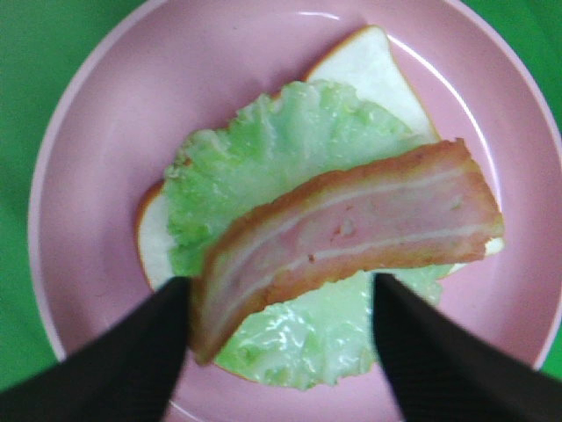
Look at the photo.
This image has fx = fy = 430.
(1) For the gripper to line up with the green cloth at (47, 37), what vertical move in the tool frame is needed?
(a) down 3 inches (b) up 3 inches
Solution: b
(2) The green cloth is on the left or the right of the end effector?
(a) right (b) left
Solution: b
(3) Moving forward 2.5 inches along where it's aimed, does the hand stay short of the green cloth?
(a) No (b) Yes
Solution: b
